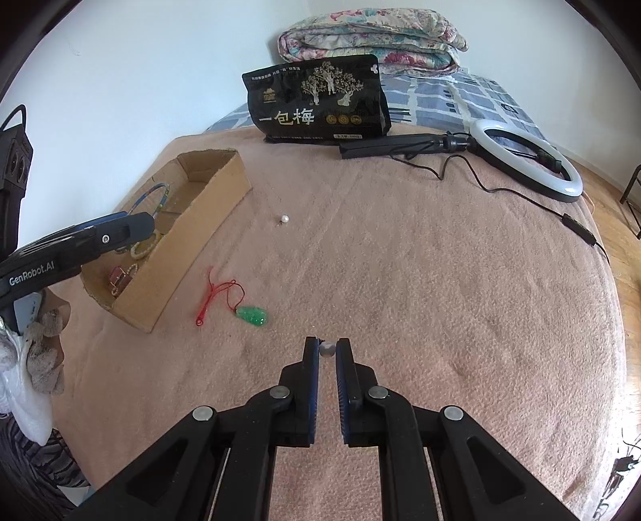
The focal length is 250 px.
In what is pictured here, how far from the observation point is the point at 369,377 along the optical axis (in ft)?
0.265

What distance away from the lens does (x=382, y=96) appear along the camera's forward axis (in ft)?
0.971

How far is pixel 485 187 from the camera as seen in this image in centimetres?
27.9

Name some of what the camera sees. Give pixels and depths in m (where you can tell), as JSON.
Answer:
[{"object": "small pearl bead", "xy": [327, 349]}, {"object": "bangle", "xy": [153, 192]}, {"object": "red cord", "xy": [211, 295]}, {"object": "box", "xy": [192, 240], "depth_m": 0.264}]

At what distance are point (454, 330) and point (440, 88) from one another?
0.835 m

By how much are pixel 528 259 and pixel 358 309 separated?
7.97 inches

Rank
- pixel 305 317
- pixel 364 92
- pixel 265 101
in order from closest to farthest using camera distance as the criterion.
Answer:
pixel 305 317 < pixel 364 92 < pixel 265 101

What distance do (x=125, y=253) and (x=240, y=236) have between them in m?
0.222

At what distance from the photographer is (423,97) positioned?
56.2cm

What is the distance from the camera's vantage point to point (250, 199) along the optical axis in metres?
0.329

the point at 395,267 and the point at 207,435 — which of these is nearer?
the point at 207,435

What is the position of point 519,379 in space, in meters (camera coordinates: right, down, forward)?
(0.167, 0.095, 0.139)

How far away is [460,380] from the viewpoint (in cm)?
15.4

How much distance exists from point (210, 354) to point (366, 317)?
0.480ft

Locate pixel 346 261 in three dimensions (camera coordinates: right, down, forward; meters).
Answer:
(0.025, 0.001, 0.239)

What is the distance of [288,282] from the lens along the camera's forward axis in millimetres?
236

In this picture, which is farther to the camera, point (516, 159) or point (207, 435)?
point (516, 159)

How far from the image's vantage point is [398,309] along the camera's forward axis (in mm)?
200
